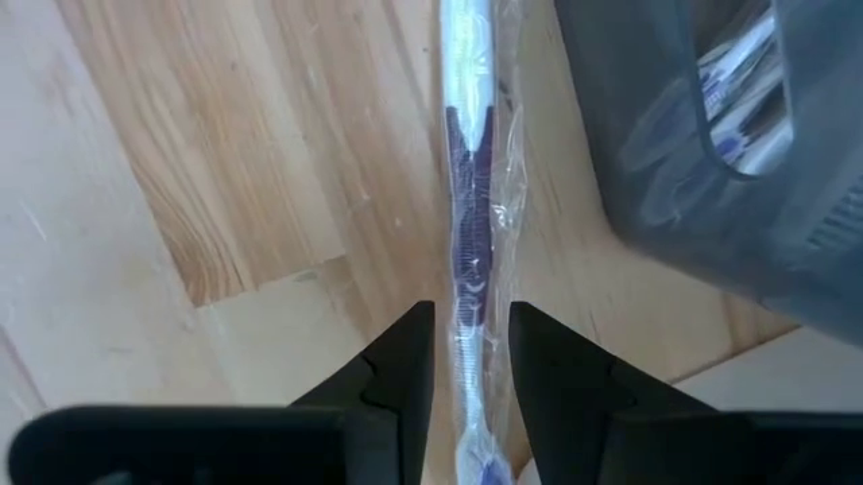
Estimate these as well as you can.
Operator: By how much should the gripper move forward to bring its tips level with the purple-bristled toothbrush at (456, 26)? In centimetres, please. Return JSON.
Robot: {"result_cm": 3.3}
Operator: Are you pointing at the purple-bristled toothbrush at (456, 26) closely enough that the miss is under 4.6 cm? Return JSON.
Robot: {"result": false}
